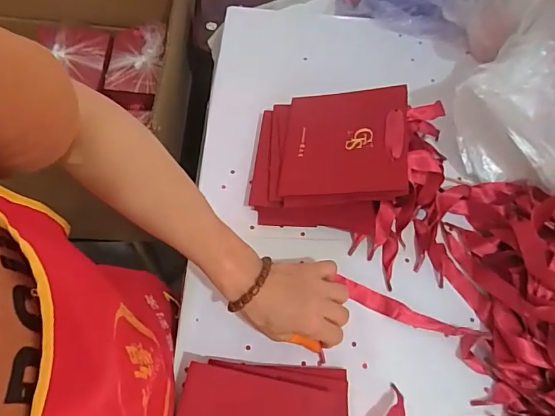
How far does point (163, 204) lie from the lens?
1.142 feet

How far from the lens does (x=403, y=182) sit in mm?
427

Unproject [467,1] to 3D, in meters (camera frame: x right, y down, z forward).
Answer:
(0.262, -0.286, 0.583)

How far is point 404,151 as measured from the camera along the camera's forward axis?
1.459 ft

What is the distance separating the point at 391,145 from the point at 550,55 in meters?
0.23

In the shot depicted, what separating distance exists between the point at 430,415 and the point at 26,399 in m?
0.38

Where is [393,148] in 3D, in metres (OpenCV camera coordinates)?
(0.124, -0.064, 0.448)

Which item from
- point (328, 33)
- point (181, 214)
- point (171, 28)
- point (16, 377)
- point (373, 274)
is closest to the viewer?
point (16, 377)

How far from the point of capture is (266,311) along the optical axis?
1.238 feet

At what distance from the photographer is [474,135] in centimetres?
51.4

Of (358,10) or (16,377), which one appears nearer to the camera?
(16,377)

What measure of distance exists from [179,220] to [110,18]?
0.68 m

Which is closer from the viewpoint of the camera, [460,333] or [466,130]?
[460,333]

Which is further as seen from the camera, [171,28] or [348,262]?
[171,28]

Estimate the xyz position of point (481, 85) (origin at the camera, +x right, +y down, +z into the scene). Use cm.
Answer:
(23.0, -13.8, 47.7)

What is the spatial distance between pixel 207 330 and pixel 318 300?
12.7 cm

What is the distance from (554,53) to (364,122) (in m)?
0.24

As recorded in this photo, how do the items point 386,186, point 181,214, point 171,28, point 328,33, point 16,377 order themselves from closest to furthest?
point 16,377
point 181,214
point 386,186
point 328,33
point 171,28

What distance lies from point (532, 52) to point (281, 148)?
0.32 m

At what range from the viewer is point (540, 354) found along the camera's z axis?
0.41 meters

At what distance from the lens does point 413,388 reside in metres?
0.43

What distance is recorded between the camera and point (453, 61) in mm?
636

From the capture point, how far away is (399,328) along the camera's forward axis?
0.45 metres
